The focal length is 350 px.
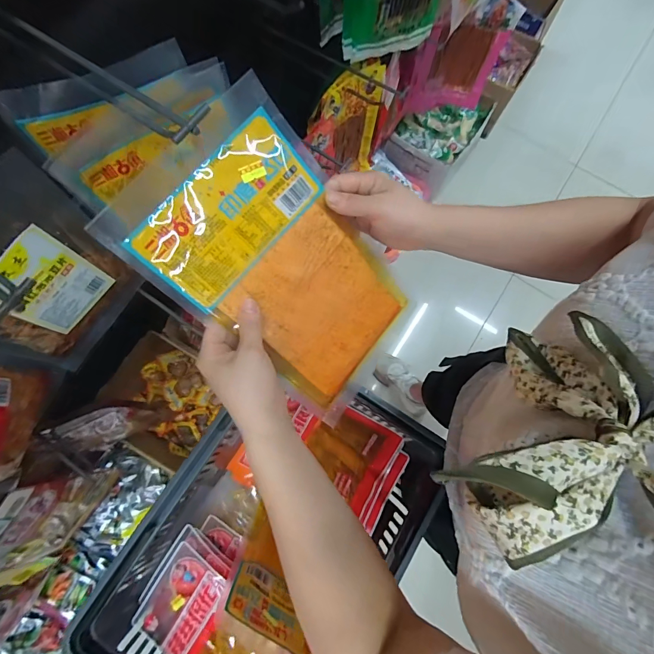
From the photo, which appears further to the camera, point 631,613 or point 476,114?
point 476,114

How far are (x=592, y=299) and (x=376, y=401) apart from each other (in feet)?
1.109

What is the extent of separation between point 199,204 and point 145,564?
0.546 metres

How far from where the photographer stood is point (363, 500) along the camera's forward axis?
1.673ft

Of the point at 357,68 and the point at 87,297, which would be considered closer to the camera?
the point at 87,297

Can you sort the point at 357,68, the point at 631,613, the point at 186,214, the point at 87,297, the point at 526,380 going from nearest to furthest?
the point at 631,613 < the point at 526,380 < the point at 186,214 < the point at 87,297 < the point at 357,68

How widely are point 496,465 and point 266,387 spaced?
0.190 metres

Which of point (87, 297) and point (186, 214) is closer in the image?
point (186, 214)

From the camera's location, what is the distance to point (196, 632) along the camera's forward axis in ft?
1.483

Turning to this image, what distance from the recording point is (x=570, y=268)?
34.4 cm

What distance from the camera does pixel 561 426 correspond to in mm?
183

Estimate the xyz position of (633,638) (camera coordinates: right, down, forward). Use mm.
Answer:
(113, 115, 130)

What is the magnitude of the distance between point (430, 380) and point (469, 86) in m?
0.793

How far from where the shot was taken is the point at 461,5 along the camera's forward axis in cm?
63.6

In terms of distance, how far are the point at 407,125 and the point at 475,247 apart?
0.962 m

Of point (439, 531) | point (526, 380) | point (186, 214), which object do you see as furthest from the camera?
point (439, 531)

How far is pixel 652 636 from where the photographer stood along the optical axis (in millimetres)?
126

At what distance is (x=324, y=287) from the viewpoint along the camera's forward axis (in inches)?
13.67

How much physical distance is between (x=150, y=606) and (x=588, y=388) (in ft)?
2.000

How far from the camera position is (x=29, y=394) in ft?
1.423

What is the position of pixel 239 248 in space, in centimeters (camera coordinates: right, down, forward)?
(-7.7, -6.8, 30.8)

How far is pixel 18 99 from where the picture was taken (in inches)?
12.39

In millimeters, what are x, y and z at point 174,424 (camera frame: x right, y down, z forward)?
(-407, 260, 943)
